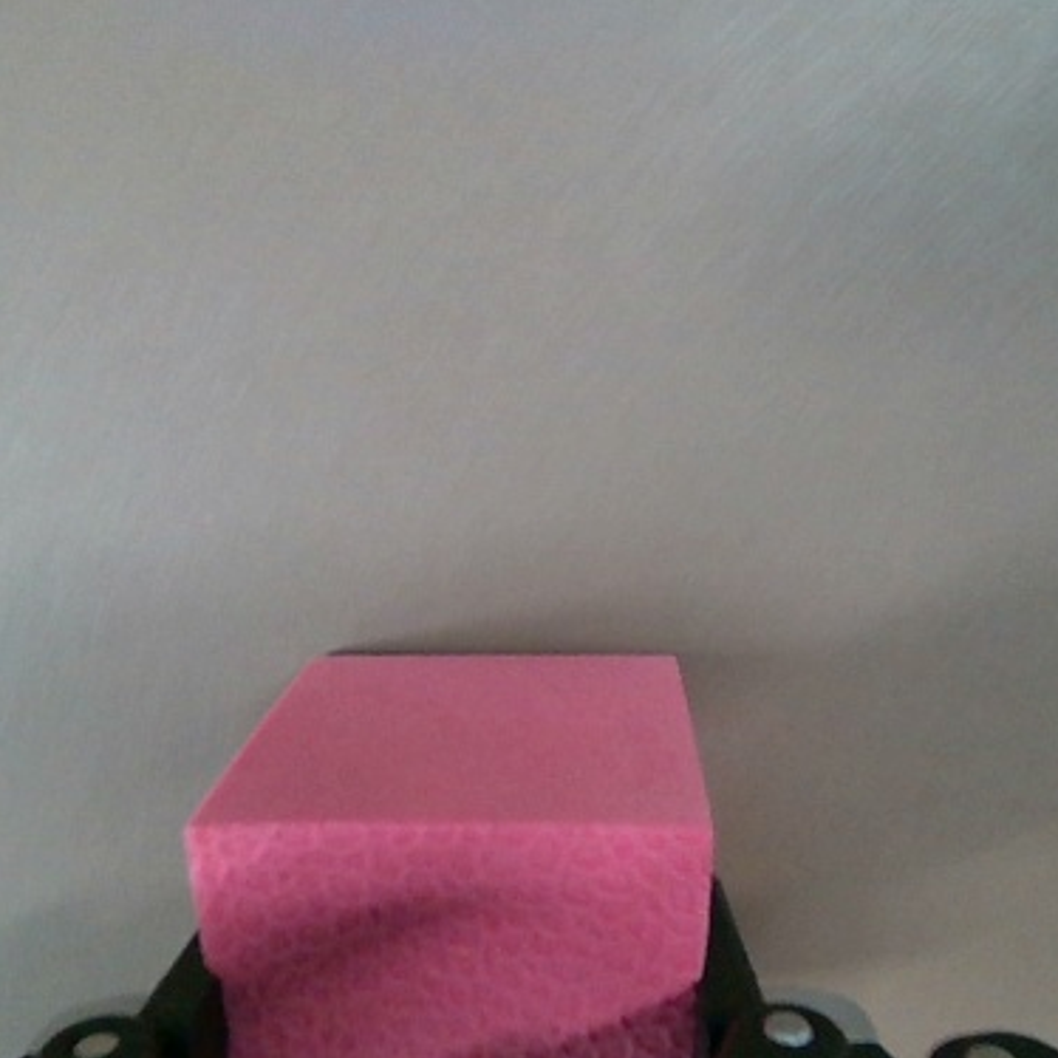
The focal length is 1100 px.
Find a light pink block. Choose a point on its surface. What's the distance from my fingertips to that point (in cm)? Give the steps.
Where the fingertips would meet: at (475, 920), depth ≈ 16.4 cm
Light pink block: at (448, 855), depth ≈ 11.8 cm
Ahead = object depth - fingertip depth = 11.8 - 16.4 = -4.6 cm
Right of the fingertips ≈ 0.0 cm
Down from the fingertips ≈ -2.4 cm
Distance = √(ahead² + right² + down²) = √((-4.6)² + 0.0² + (-2.4)²) = 5.2 cm
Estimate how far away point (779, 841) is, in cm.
18.1
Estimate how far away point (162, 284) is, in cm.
17.2
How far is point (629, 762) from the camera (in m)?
0.133
